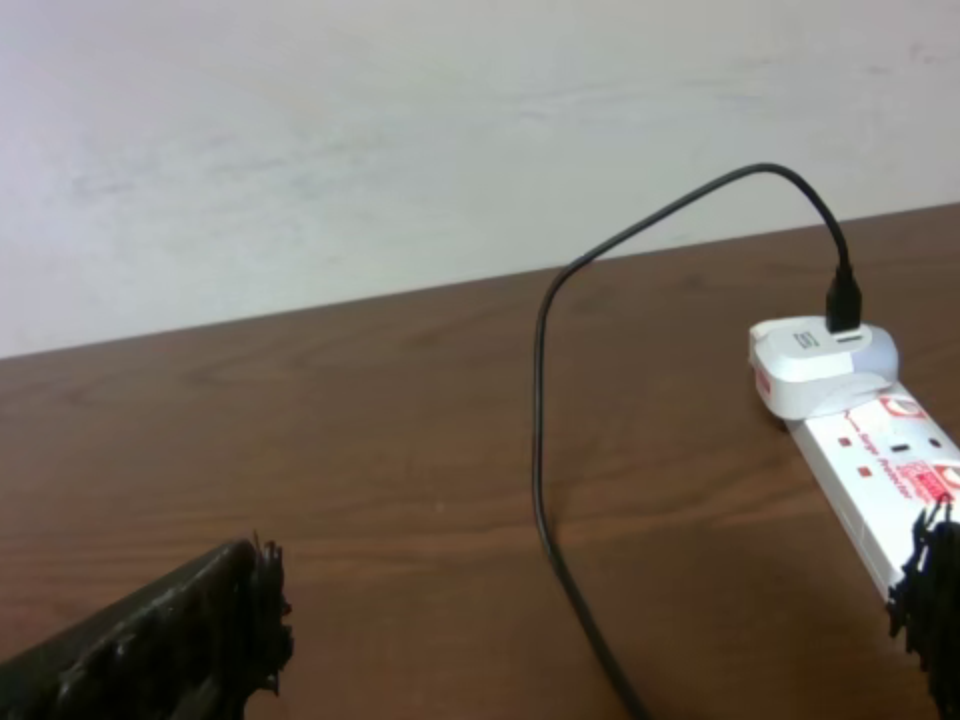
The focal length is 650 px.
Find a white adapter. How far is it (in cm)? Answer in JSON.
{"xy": [821, 371], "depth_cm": 34.1}
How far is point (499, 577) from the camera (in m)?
0.316
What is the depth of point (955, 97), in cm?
56.6
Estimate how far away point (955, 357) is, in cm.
40.6
